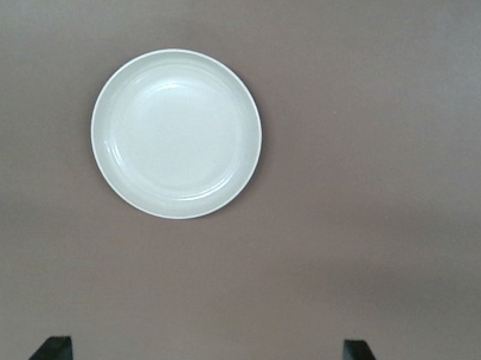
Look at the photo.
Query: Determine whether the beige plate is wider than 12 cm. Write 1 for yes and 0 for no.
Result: 1
